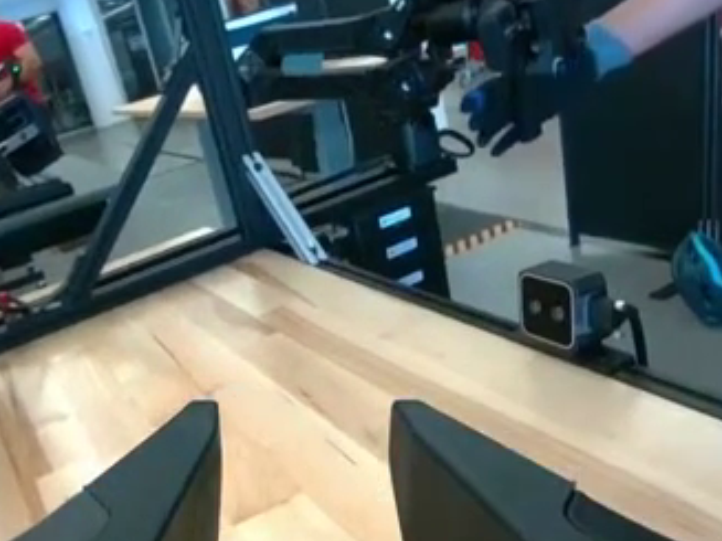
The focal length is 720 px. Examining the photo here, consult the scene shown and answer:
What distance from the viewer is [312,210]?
2.759ft

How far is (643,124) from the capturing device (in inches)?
98.15

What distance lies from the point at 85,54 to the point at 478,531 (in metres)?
5.062

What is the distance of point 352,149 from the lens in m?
2.497

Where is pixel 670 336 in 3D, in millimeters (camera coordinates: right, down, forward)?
(834, 187, 2117)

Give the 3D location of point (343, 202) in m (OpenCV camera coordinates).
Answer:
(-0.024, -0.080, 0.857)

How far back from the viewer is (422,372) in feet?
1.590

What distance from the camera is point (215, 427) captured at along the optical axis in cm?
9.2

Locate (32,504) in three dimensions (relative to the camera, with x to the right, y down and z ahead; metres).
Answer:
(-0.207, 0.148, 0.417)

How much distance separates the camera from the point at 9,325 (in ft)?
2.230

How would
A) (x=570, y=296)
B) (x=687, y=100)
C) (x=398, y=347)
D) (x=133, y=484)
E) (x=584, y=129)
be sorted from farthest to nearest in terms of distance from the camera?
(x=584, y=129) → (x=687, y=100) → (x=398, y=347) → (x=570, y=296) → (x=133, y=484)

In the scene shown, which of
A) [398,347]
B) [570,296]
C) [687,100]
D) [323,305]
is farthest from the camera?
[687,100]

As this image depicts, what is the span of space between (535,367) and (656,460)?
10.8 centimetres

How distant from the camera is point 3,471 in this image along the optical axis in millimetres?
461

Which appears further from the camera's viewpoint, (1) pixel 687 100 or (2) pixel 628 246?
(2) pixel 628 246

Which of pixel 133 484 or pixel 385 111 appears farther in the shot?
pixel 385 111

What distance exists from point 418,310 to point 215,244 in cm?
31.4

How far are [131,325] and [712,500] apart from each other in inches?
19.75

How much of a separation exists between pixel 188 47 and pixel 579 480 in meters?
0.568

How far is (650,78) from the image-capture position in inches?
94.93

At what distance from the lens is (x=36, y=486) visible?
0.436m

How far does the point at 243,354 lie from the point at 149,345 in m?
0.112

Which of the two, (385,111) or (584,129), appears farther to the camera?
(584,129)
